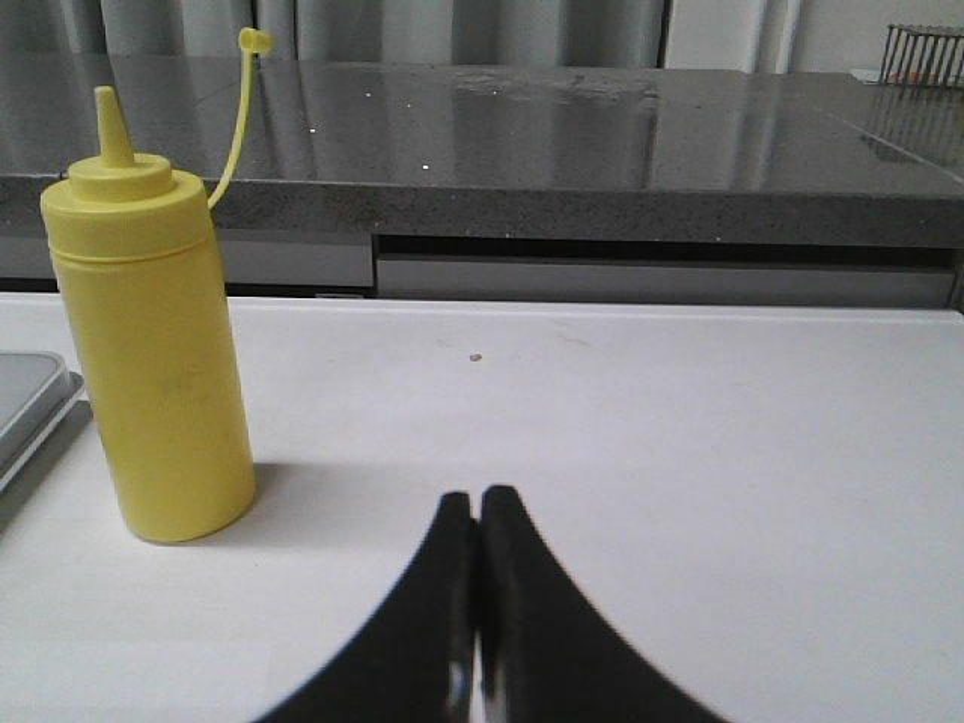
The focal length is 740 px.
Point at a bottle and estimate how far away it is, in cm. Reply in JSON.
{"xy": [136, 255], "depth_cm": 28.6}
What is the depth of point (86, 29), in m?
1.085
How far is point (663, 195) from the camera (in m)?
0.541
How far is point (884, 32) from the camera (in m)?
1.049
